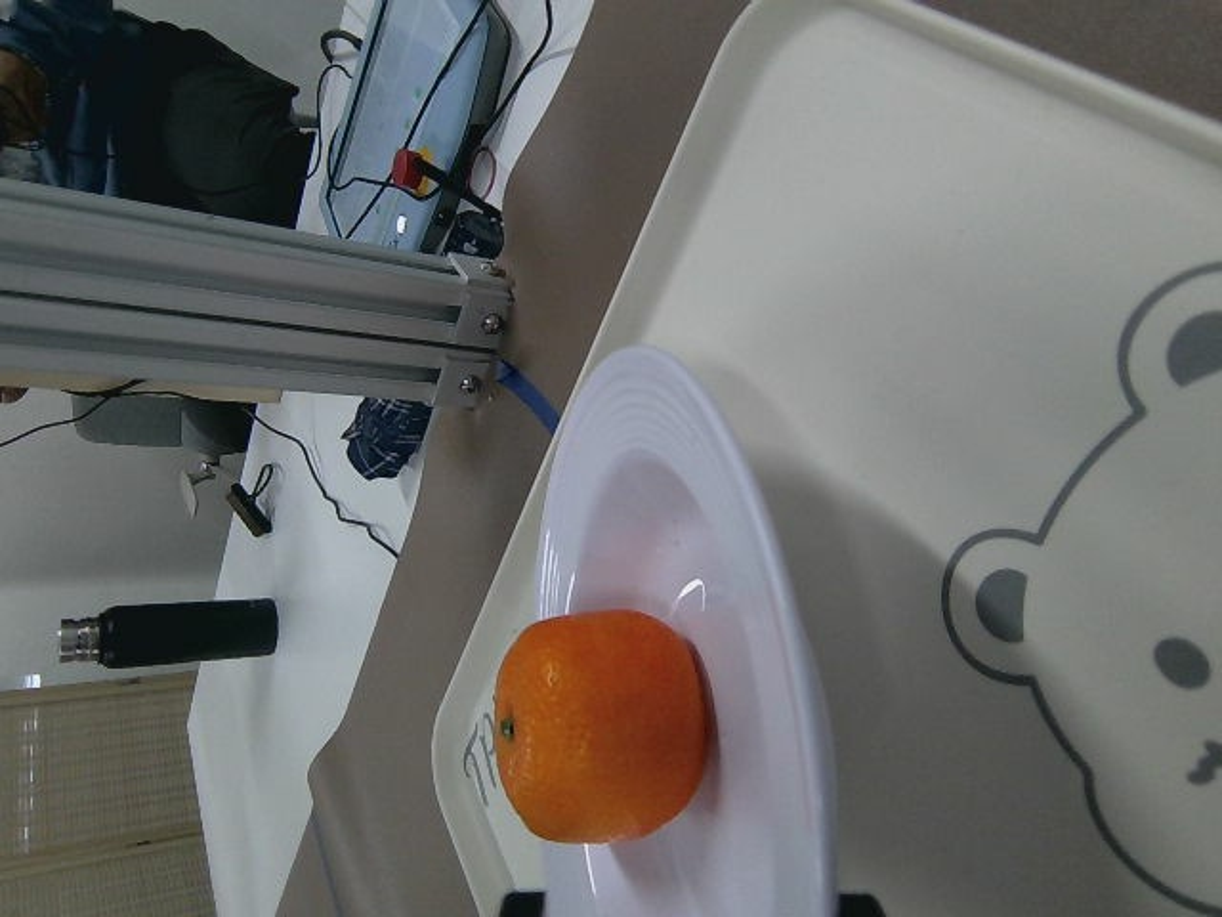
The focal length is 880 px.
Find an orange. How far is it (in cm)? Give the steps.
Pixel: (602, 725)
Edges: (603, 610), (603, 843)
Size in pixels = 843 − 610 = 233 px
True size ≈ 5.7 cm
Distance from the camera = focal length × true size ÷ size in pixels = 880 × 5.7 ÷ 233 = 21.5 cm
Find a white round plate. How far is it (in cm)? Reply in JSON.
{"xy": [652, 497], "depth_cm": 24.7}
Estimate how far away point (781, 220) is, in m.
0.27
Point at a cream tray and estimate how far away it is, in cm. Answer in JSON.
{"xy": [957, 285], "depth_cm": 22.0}
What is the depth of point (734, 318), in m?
0.28
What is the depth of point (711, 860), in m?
0.21
